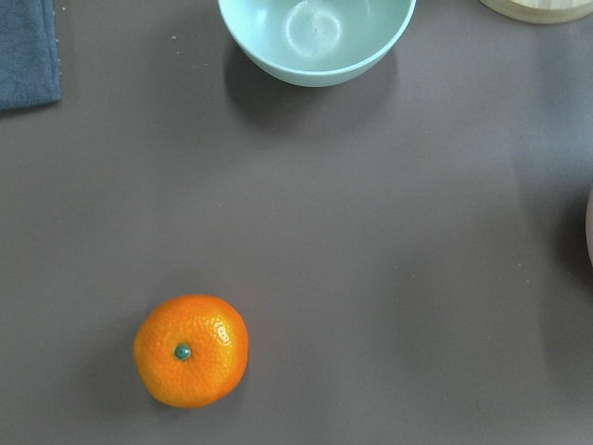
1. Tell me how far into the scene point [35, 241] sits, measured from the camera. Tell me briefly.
Roughly 327 millimeters from the viewpoint.
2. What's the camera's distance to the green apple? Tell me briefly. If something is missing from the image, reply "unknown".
unknown
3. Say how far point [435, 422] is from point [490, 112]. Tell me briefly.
approx 233 millimeters
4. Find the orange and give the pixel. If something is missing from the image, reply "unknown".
[192, 350]
